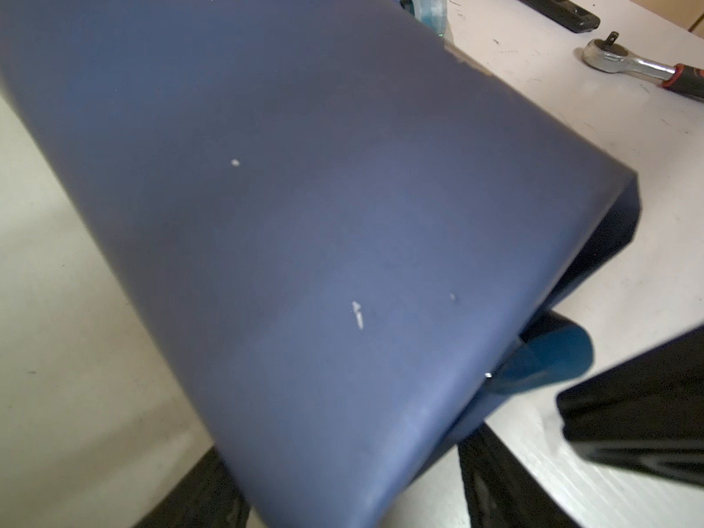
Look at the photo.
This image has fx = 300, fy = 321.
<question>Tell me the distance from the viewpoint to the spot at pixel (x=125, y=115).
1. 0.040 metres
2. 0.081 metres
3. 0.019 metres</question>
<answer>2. 0.081 metres</answer>
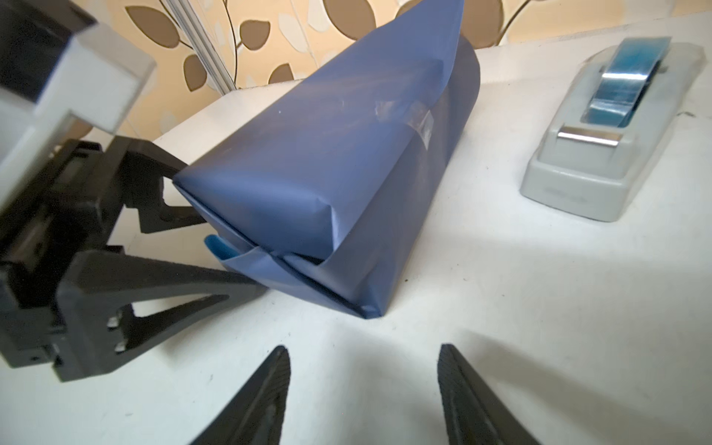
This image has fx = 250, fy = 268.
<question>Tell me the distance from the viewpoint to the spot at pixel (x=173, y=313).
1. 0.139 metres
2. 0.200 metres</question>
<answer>1. 0.139 metres</answer>
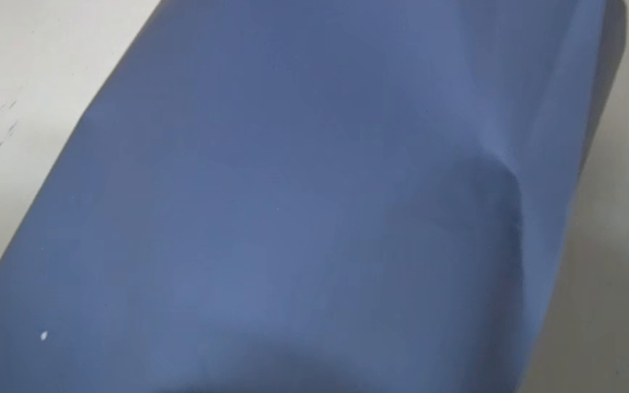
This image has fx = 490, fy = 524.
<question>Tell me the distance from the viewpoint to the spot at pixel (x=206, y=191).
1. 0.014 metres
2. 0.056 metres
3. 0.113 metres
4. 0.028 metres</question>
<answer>3. 0.113 metres</answer>
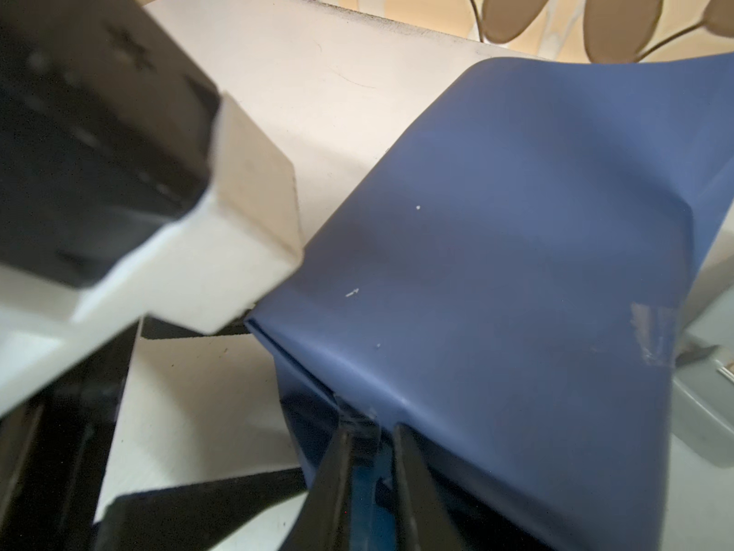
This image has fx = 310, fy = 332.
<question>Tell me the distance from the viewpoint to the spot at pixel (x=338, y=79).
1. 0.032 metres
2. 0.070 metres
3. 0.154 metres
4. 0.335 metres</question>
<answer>4. 0.335 metres</answer>
